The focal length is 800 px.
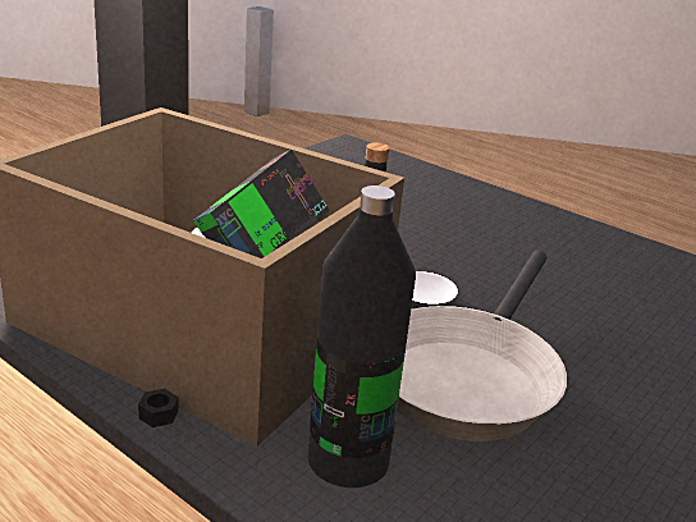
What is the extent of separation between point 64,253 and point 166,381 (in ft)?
0.62

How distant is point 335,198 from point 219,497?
0.42m

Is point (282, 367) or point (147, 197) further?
point (147, 197)

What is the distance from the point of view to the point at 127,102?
238.1cm

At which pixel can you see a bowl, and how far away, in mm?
[433, 289], 1188 mm

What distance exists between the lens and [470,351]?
3.456ft

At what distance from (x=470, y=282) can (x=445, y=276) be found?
3.8 centimetres

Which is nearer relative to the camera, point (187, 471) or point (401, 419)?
point (187, 471)

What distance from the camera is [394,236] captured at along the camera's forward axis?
2.365 ft

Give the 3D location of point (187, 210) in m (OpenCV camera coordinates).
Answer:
(-0.241, -0.076, 1.189)

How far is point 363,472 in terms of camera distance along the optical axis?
814 millimetres

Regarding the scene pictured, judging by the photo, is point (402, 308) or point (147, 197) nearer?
point (402, 308)

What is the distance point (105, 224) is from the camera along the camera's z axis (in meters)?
0.85

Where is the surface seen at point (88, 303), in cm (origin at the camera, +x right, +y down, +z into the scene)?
(-30.1, 5.0, 92.1)

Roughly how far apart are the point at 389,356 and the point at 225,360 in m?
0.19

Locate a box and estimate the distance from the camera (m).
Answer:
[265,209], 0.926 m

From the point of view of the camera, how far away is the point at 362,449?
798 millimetres

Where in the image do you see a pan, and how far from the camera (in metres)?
(479, 369), 1.019 metres

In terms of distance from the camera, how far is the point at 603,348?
109.4cm

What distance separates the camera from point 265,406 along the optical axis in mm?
850

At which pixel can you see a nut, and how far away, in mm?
(158,407), 903 mm
